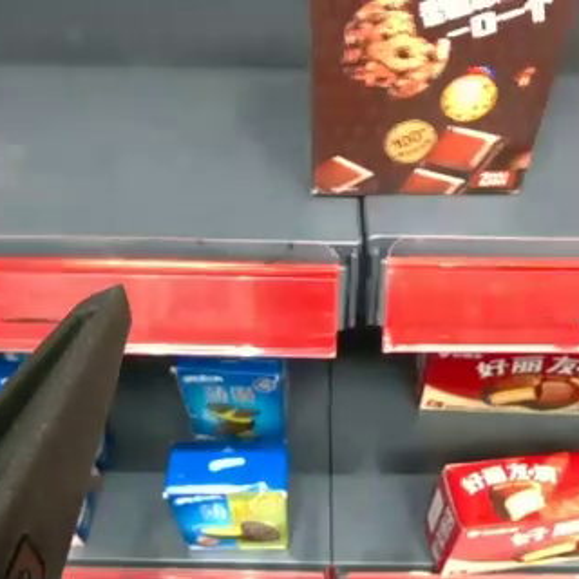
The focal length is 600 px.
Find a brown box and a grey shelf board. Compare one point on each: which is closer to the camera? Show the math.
Brown box: pixel (433, 66), depth: about 21.2 cm
Grey shelf board: pixel (6, 160), depth: about 27.9 cm
Depths: 21.2 < 27.9
Answer: brown box
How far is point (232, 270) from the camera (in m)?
0.235
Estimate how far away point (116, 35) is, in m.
0.362
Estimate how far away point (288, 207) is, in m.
0.256
